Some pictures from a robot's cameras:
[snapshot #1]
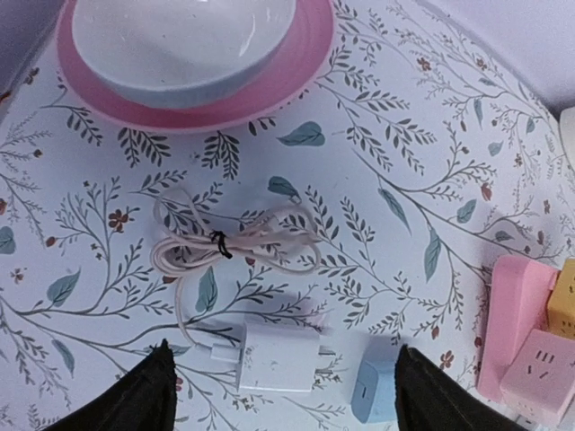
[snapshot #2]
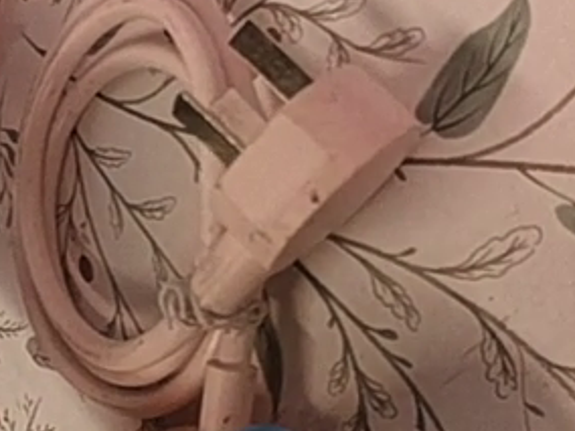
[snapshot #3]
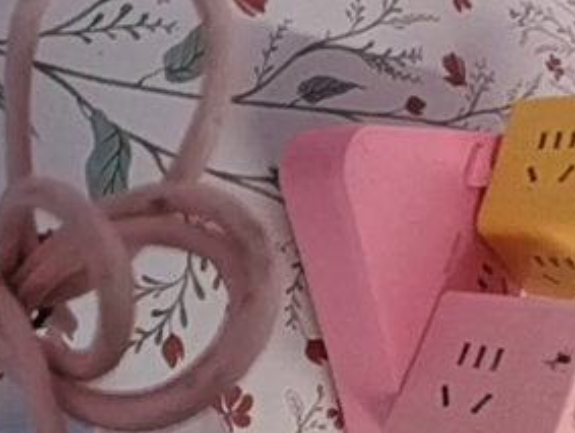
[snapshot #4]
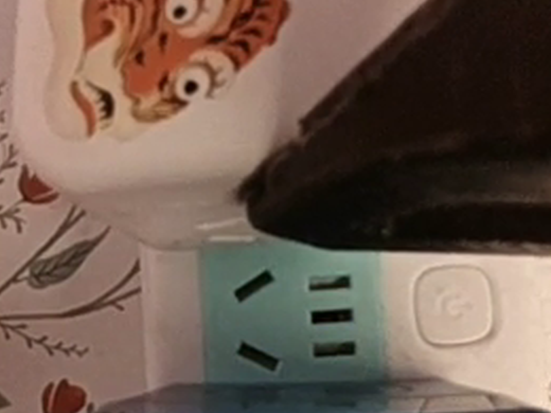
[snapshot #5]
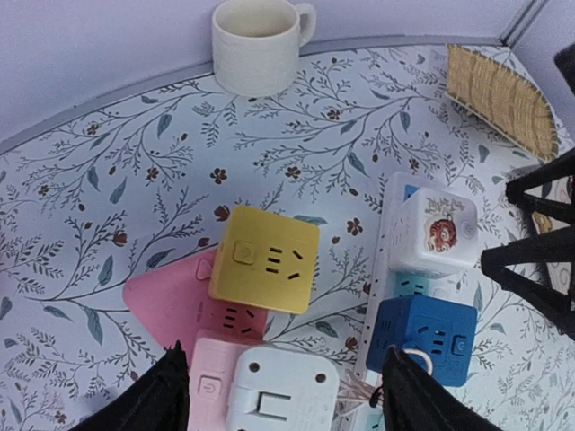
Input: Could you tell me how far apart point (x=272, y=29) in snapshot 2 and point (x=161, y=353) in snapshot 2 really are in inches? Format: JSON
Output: {"result_in": 3.1}
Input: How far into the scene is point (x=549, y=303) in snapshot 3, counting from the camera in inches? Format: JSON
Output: {"result_in": 7.9}
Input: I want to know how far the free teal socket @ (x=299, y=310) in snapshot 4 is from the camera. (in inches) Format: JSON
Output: {"result_in": 5.1}
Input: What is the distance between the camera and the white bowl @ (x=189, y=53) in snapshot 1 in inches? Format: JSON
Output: {"result_in": 6.7}
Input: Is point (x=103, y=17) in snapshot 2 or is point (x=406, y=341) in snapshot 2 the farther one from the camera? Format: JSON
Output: {"result": "point (x=103, y=17) in snapshot 2"}
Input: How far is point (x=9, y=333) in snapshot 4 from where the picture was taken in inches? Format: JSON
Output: {"result_in": 6.4}
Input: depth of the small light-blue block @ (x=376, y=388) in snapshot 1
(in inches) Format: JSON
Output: {"result_in": 6.5}
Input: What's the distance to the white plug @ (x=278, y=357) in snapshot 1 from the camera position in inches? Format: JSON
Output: {"result_in": 6.0}
